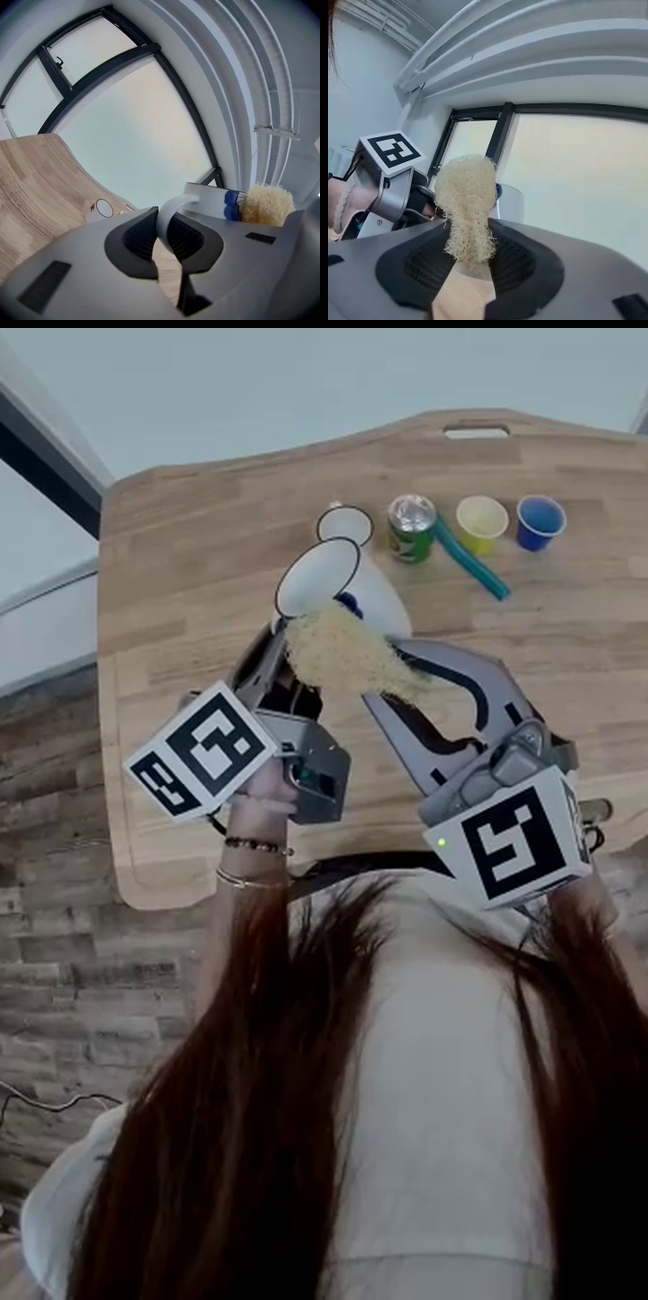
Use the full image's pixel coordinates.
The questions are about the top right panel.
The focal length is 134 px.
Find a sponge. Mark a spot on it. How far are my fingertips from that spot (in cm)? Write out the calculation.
Where the fingertips would meet: at (462, 215), depth ≈ 10.7 cm
Sponge: at (464, 203), depth ≈ 10.5 cm
Ahead = object depth - fingertip depth = 10.5 - 10.7 = -0.2 cm
Right of the fingertips ≈ 0.2 cm
Down from the fingertips ≈ -1.2 cm
Total distance = √(ahead² + right² + down²) = √((-0.2)² + 0.2² + (-1.2)²) = 1.2 cm
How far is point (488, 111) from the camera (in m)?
1.36
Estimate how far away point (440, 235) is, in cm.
8.2
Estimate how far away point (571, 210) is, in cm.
67.9
